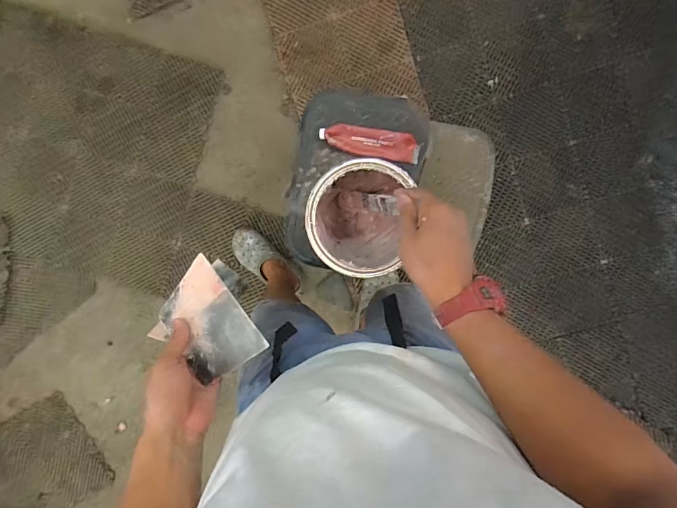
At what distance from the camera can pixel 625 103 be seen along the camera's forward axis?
124.6 cm

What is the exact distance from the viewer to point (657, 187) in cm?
127.7

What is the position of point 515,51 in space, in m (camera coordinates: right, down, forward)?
(0.551, -0.629, 1.259)

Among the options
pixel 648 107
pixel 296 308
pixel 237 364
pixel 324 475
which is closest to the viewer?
pixel 324 475

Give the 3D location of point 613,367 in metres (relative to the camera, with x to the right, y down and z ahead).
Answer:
(0.894, 0.369, 1.315)

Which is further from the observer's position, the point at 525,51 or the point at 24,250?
the point at 24,250

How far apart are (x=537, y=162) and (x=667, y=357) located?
0.765 metres

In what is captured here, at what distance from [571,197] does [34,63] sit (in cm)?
181.2

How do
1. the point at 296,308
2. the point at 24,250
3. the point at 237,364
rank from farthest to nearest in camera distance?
the point at 24,250, the point at 296,308, the point at 237,364

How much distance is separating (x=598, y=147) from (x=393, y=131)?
0.922m

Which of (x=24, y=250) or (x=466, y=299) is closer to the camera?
(x=466, y=299)

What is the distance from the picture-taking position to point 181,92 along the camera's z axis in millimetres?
1338

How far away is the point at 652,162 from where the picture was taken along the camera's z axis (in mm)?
1269

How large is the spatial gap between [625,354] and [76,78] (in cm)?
202.0

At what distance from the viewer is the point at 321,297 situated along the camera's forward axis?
1.389 meters

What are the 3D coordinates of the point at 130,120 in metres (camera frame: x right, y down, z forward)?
(-0.697, -0.446, 1.354)

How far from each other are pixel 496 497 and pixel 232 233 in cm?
126.4

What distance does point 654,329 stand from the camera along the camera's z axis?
1318 millimetres

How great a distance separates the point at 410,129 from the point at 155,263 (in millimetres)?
1071

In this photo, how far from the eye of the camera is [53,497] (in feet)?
4.934

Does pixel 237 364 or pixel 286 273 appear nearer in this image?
pixel 237 364

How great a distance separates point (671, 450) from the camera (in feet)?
4.340

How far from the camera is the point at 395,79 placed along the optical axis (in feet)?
4.211
